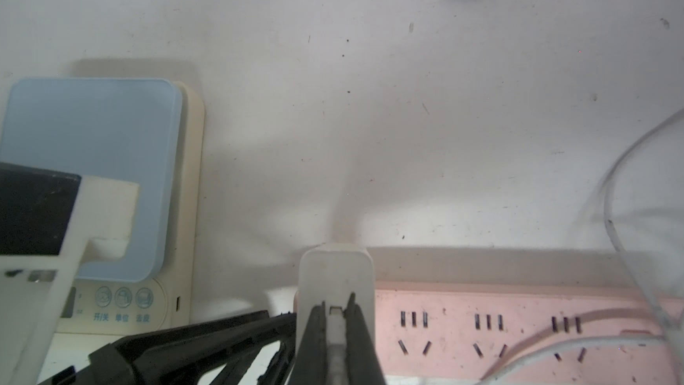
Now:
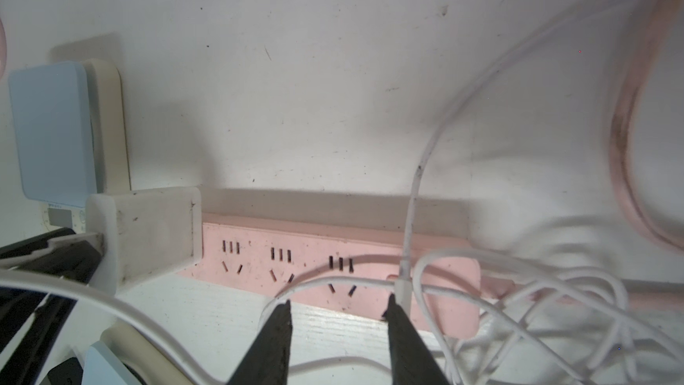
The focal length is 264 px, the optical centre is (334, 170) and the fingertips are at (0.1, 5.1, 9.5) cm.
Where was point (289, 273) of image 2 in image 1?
[501, 345]
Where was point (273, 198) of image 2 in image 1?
[431, 258]
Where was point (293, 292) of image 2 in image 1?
[521, 367]
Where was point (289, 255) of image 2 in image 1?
[501, 321]
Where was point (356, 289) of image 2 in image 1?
[586, 353]
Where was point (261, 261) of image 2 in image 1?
[462, 334]
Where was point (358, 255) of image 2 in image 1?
[585, 312]
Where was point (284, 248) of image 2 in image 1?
[493, 313]
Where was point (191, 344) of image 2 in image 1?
out of view
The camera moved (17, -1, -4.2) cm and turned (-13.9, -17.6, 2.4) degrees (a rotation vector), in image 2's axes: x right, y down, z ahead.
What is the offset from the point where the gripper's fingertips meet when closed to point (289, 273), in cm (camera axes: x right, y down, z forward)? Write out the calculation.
Same point in image 1: (501, 345)
Lens distortion: small
With the camera's turn undone = (501, 345) rotated by (13.9, 17.6, -2.4) degrees = (617, 289)
Disparity in x = 617 - 289 = 328 px
Pixels from centre = 617 - 334 = 283 px
Depth = (focal length * move right - pixels from centre * move ahead) / disparity = (264 * 17 - 283 * (-4.2)) / 328 = (4488 - (-1188.6)) / 328 = 5676.6 / 328 = 17.3 cm
Right of the camera ≈ -3.0 cm
Down from the camera ≈ 6.4 cm
Offset = (right, down, depth) - fingertips = (-3.0, 6.4, 17.3) - (0.1, 5.1, 9.5) = (-3.1, 1.3, 7.8) cm
Between the fingers? no
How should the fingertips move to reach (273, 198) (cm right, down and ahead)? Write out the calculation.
Same point in image 1: (431, 258)
Lens distortion: small
With the camera's turn undone = (431, 258) rotated by (13.9, 17.6, -2.4) degrees = (533, 193)
Disparity in x = 533 - 273 = 260 px
Pixels from centre = 533 - 334 = 199 px
Depth = (focal length * move right - pixels from centre * move ahead) / disparity = (264 * 17 - 199 * (-4.2)) / 260 = (4488 - (-835.8)) / 260 = 5323.8 / 260 = 20.5 cm
Right of the camera = (x - centre x) * depth / focal length = (273 - 334) * 20.5 / 264 = -4.7 cm
Down from the camera = (y - centre y) * depth / focal length = (198 - 170) * 20.5 / 264 = 2.2 cm
Offset = (right, down, depth) - fingertips = (-4.7, 2.2, 20.5) - (0.1, 5.1, 9.5) = (-4.8, -2.9, 11.0) cm
Between the fingers? no
